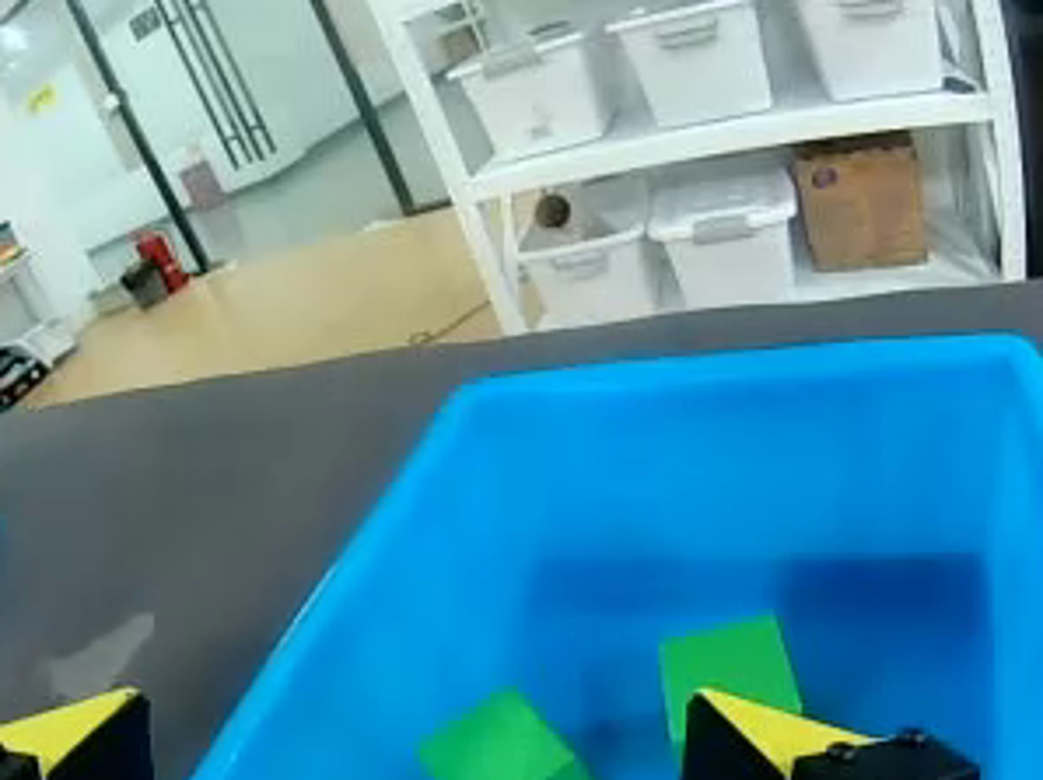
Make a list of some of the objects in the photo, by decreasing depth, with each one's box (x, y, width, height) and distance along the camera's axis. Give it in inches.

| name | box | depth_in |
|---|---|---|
| white storage bin | [518, 178, 140, 147] | 57.7 |
| white storage bin | [452, 28, 160, 129] | 51.7 |
| white storage bin | [648, 161, 150, 147] | 50.7 |
| cardboard box | [791, 133, 137, 140] | 49.5 |
| white metal shelf | [469, 91, 525, 112] | 49.2 |
| green cube | [662, 616, 140, 136] | 6.0 |

